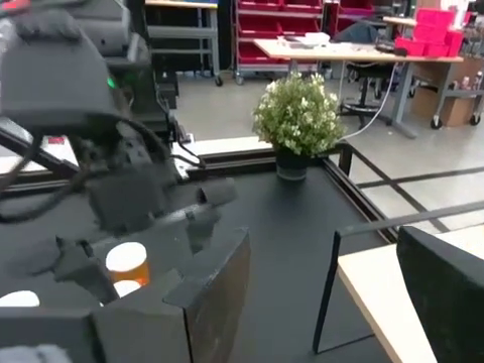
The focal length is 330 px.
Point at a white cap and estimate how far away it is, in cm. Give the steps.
Pixel: (127, 255)
Endpoints: (106, 257), (146, 257)
Size in pixels = 146 − 106 = 40 px
Actual size ≈ 4.8 cm
Depth = focal length × actual size ÷ size in pixels = 330 × 4.8 ÷ 40 = 39.6 cm
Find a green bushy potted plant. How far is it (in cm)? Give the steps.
Pixel: (297, 124)
Endpoints: (276, 81), (317, 154)
Size in pixels = √((317 − 276)² + (154 − 81)²) = 84 px
Actual size ≈ 16.0 cm
Depth = focal length × actual size ÷ size in pixels = 330 × 16.0 ÷ 84 = 62.9 cm
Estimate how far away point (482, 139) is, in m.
3.292
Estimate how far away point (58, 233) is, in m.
0.517
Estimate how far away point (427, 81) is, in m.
3.434
